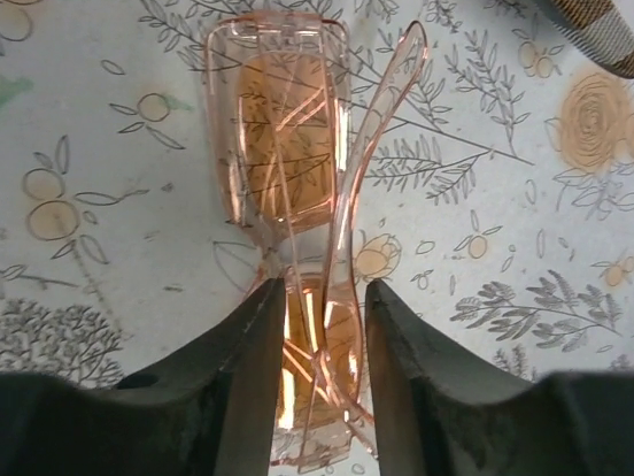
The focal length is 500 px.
distance camera the surface at (580, 454)
In centimeters, please. Roughly is fine.
Answer:
3
distance camera the surface at (213, 409)
In centimeters, please. Roughly is fine.
Answer:
6
distance camera the surface at (193, 197)
In centimeters, please. Roughly is fine.
Answer:
15
distance camera the surface at (379, 122)
In centimeters, please. Roughly is fine.
Answer:
17
distance camera the surface at (547, 299)
In centimeters, please. Roughly is fine.
Answer:
22
distance camera the surface at (114, 314)
In centimeters, please. Roughly is fine.
Answer:
15
What is the direct line distance between the surface at (193, 197) and the surface at (213, 409) (centimeters)? Roughly is fine.
Answer:
10
What depth does the camera see the surface at (180, 281) at (centimeters)? Roughly is fine.
Answer:
16
